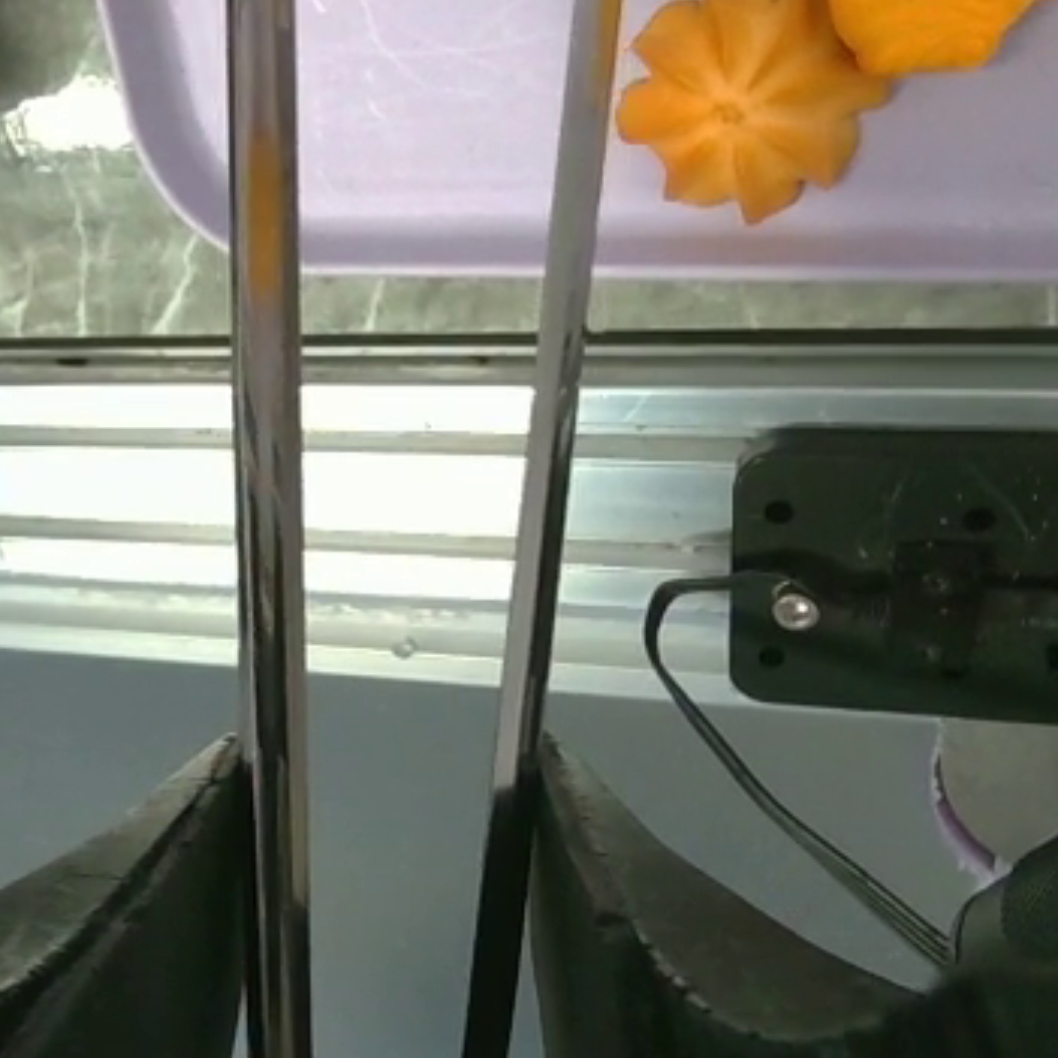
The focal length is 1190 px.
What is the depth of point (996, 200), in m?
0.215
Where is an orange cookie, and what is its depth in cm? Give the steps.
Pixel: (749, 107)
Edge pixels: (688, 2), (804, 189)
Span in the image = √((804 − 688)² + (189 − 2)²) = 220 px
True span ≈ 3.8 cm
Distance from the camera = focal length × true span ÷ span in the image = 1190 × 3.8 ÷ 220 = 20.6 cm
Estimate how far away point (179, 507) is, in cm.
31.3
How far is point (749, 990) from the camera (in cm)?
7.3
